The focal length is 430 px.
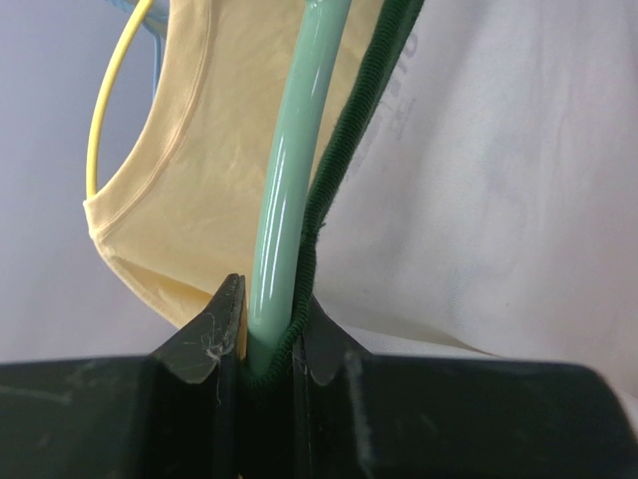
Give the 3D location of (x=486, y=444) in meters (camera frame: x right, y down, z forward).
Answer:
(0.012, 0.015, 0.032)

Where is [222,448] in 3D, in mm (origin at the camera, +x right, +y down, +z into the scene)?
(-16, 34, 68)

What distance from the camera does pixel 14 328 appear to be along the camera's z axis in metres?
0.632

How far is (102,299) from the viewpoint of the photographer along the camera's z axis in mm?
714

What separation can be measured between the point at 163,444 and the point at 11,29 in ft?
2.354

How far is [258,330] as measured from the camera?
0.099 meters

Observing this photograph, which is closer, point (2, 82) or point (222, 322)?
point (222, 322)

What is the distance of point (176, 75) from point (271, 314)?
224 mm

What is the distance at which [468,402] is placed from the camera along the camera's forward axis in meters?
0.034

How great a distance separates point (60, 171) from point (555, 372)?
73.3 cm

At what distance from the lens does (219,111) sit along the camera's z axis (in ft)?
0.958

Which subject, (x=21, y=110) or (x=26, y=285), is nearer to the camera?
(x=21, y=110)

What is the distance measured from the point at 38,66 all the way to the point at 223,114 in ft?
1.536

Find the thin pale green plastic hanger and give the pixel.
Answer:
(287, 200)

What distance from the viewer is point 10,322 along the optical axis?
24.70 inches

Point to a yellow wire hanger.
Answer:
(106, 90)

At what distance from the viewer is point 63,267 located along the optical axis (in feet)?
2.169

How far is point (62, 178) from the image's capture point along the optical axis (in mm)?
629

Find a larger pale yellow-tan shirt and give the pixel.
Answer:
(191, 180)

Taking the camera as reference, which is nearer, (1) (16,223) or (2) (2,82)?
(2) (2,82)
